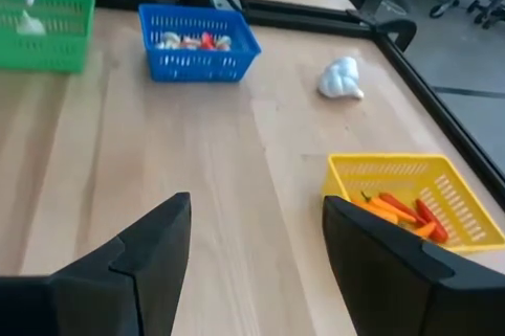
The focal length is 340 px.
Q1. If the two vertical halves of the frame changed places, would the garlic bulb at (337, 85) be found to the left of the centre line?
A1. yes

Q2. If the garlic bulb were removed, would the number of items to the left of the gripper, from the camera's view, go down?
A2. no

